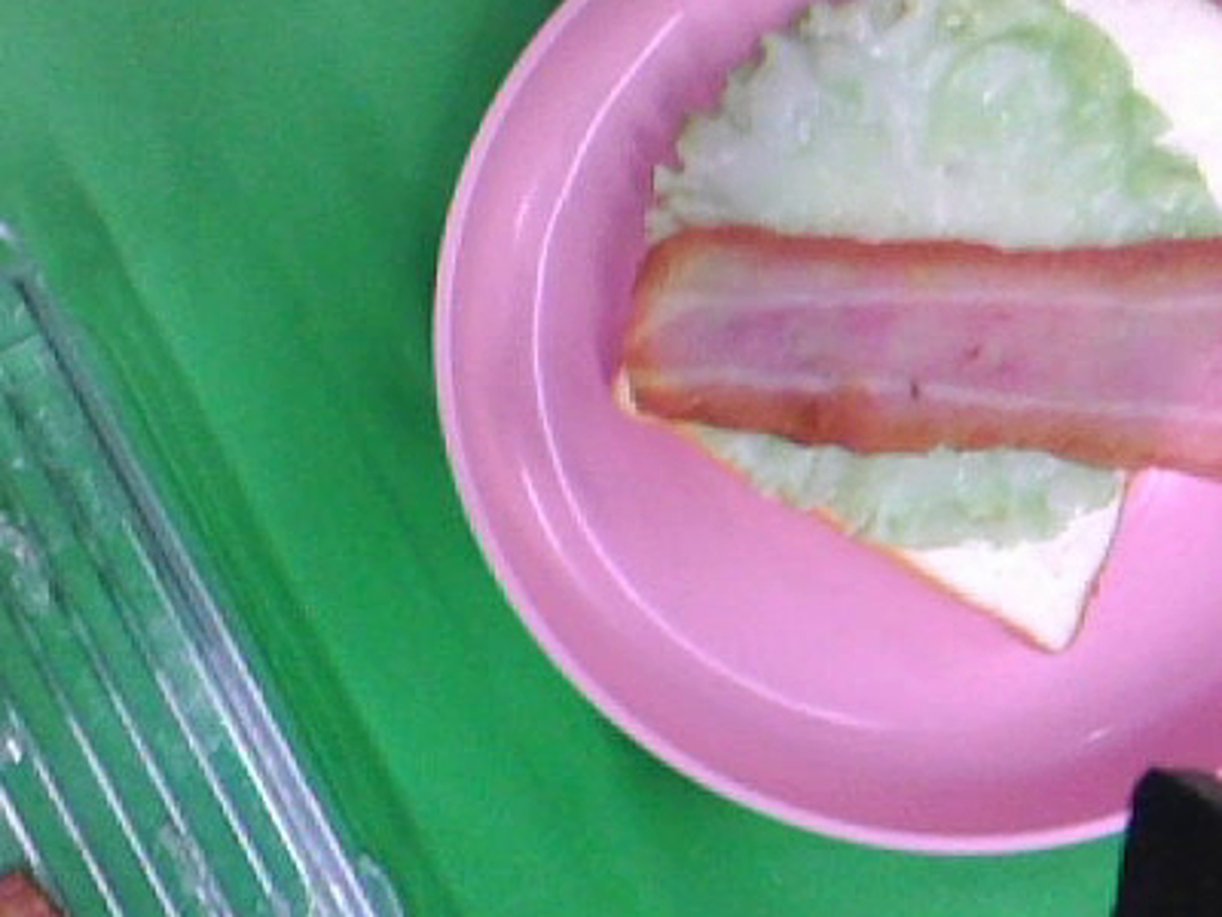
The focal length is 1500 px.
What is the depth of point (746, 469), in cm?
30.5
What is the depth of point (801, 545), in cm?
33.1
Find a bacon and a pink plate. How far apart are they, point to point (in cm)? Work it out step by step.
Bacon: pixel (1101, 356), depth ≈ 30.5 cm
Pink plate: pixel (801, 677), depth ≈ 32.9 cm
Difference across the image ≈ 8.7 cm
Depth difference = 32.9 − 30.5 = 2.4 cm
Total distance = √(difference across the image² + depth difference²) = √(8.7² + 2.4²) = 9.0 cm
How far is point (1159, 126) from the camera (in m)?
0.307
